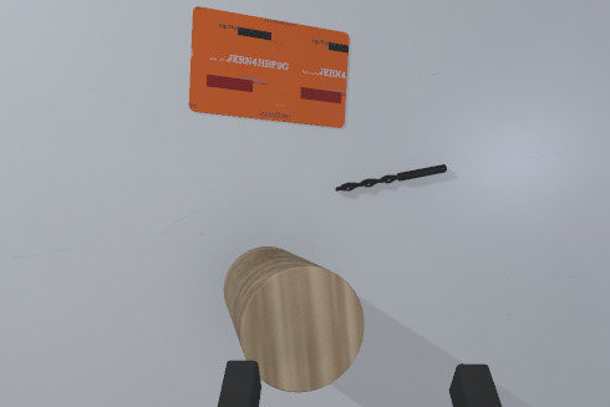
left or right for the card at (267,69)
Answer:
Left.
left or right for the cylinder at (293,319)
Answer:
Left.
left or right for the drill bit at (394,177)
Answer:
Right.
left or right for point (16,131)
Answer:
Left.
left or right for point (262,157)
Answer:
Left.
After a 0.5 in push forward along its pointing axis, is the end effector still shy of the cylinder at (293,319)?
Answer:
Yes.
